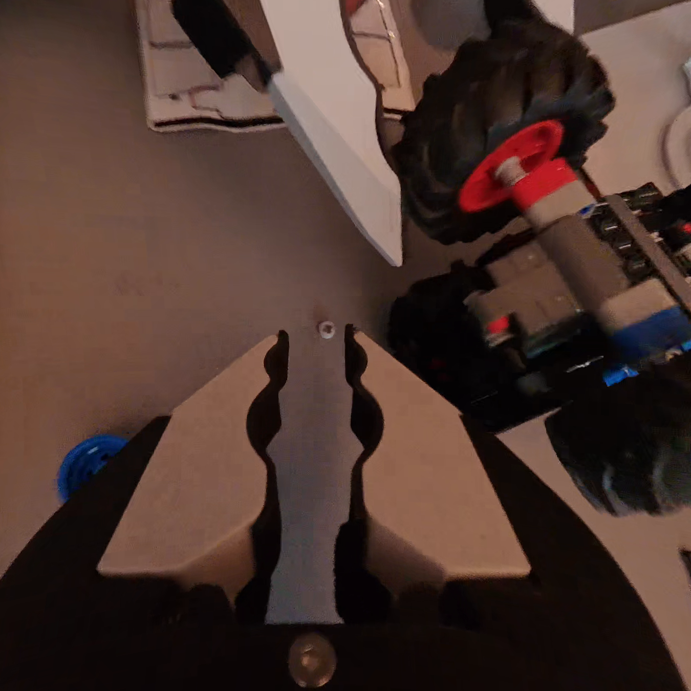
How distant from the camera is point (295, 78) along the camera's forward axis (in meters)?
0.11

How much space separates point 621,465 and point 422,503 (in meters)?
0.04

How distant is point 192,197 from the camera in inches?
8.04

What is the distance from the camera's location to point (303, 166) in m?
0.22

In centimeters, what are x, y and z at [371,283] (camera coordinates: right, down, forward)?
(1.2, -3.0, 20.7)

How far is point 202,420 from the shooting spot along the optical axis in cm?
8.9

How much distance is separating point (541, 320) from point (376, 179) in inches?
2.33

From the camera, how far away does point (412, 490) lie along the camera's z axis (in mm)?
75

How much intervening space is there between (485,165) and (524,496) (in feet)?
0.28

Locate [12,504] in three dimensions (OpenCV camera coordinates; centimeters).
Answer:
(-13.2, 6.3, 14.9)

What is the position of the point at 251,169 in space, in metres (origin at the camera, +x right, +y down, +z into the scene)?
(-0.050, -0.089, 0.215)

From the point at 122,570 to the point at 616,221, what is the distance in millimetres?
153

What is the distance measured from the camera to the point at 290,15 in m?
0.10

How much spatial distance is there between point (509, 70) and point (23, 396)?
0.20 m

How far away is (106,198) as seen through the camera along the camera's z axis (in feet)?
0.64

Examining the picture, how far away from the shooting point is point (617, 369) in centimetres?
11.0

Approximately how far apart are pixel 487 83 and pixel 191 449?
10.5 centimetres

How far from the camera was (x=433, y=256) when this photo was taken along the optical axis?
0.22 meters
